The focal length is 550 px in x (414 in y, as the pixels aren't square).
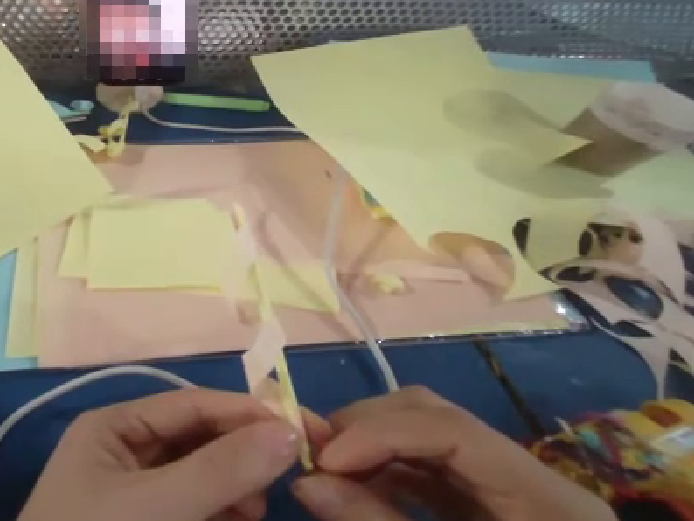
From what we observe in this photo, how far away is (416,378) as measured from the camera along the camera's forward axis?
34.9cm

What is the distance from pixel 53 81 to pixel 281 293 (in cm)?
32.5

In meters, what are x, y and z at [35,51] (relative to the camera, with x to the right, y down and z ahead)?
(-0.265, -0.239, 0.402)

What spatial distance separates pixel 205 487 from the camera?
0.614 ft

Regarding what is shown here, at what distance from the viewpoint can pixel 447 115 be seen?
48.9 cm

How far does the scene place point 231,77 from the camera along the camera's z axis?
0.482 metres

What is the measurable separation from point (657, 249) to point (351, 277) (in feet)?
0.613

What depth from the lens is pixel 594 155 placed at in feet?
1.620

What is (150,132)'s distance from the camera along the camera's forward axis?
0.410m

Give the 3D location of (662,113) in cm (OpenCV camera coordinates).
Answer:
(21.1, -14.3, 46.1)

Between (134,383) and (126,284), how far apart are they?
77 mm

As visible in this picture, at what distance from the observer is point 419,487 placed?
0.254 metres

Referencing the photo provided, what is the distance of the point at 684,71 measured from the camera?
73.9cm

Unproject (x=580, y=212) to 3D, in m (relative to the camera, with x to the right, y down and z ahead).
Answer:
(0.143, -0.049, 0.438)

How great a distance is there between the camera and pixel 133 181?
0.373m
